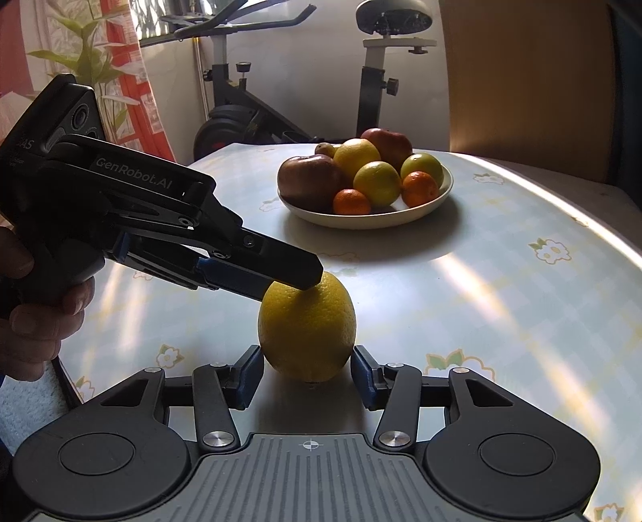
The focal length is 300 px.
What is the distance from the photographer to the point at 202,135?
1.10 m

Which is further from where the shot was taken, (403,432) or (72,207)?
(72,207)

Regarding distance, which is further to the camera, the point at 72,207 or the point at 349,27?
the point at 349,27

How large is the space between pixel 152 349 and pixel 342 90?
3.853 feet

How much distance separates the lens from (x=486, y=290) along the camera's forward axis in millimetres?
196

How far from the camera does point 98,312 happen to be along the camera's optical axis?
26.3 cm

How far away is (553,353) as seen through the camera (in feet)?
0.47

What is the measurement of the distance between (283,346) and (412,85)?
1.12 metres

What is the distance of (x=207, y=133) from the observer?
3.566ft

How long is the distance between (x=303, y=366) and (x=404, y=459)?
0.250ft

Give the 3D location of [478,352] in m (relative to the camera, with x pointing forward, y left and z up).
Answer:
(0.161, -0.104, -0.043)

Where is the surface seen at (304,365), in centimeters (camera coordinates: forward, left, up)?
(12.4, 0.2, -3.5)

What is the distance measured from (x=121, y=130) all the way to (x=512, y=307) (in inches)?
40.10

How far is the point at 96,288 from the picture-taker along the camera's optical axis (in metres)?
0.30

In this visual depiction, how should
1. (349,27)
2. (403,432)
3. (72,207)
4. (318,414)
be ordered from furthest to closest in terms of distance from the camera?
(349,27) → (318,414) → (72,207) → (403,432)

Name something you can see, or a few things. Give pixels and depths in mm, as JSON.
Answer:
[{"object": "wooden panel", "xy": [522, 80], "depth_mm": 303}, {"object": "exercise bike", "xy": [241, 100], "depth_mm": 940}]

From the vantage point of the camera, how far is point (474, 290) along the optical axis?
19.9 cm

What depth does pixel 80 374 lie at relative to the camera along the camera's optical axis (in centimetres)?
20.1
